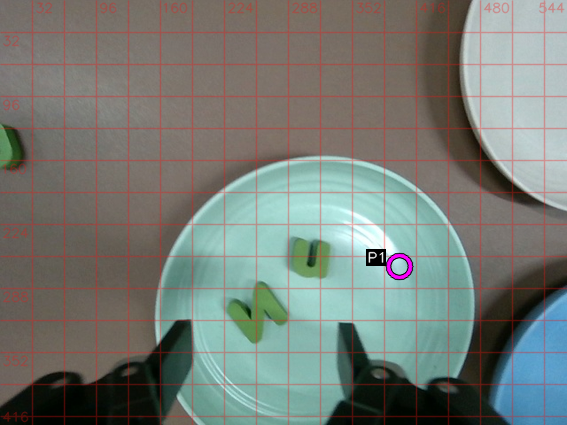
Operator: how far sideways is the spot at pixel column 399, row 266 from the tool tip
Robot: Approximately 87 mm right.
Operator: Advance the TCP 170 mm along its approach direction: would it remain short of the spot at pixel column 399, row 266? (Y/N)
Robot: N
